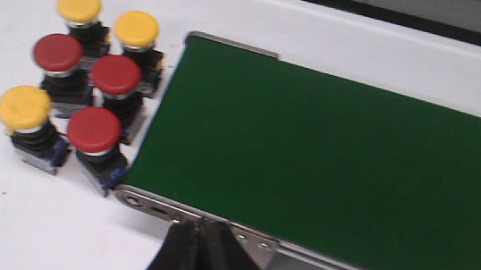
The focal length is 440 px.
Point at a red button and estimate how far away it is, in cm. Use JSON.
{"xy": [56, 53], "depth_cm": 34.2}
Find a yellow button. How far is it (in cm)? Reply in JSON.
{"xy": [79, 5], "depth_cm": 36.9}
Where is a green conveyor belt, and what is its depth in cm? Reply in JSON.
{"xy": [357, 172], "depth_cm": 31.9}
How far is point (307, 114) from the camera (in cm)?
34.2
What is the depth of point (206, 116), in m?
0.333
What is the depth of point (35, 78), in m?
0.415
